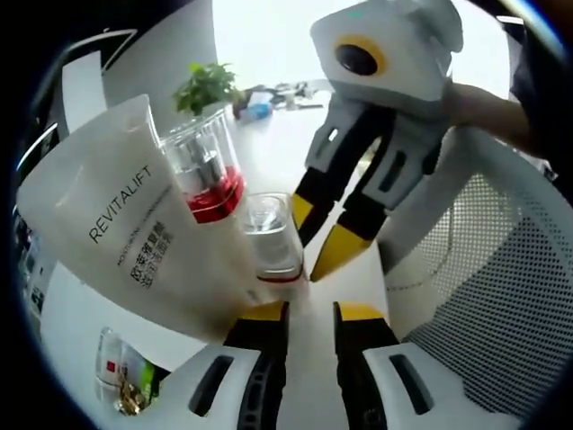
<question>Give me the depth of the spot at pixel (332, 371). (in inches) A rough figure will do.</question>
<answer>Approx. 4 in.</answer>
<question>distance from camera to the spot at pixel (239, 124)? (in inches) A rough figure will do.</question>
<answer>Approx. 29 in.</answer>
<question>Given the spot at pixel (395, 260) and the spot at pixel (282, 183), return the one closer to the camera.</question>
<answer>The spot at pixel (395, 260).</answer>
<question>Measured from the camera, is the spot at pixel (279, 310) farther than the spot at pixel (308, 371)? Reply YES or NO.</question>
<answer>NO.</answer>
<question>How far back from the lens is the spot at pixel (306, 91)? (in inches) A rough figure will do.</question>
<answer>Approx. 44 in.</answer>
<question>How far is the spot at pixel (239, 124) located from the spot at pixel (332, 371)? (in inches) A rough figure will do.</question>
<answer>Approx. 33 in.</answer>
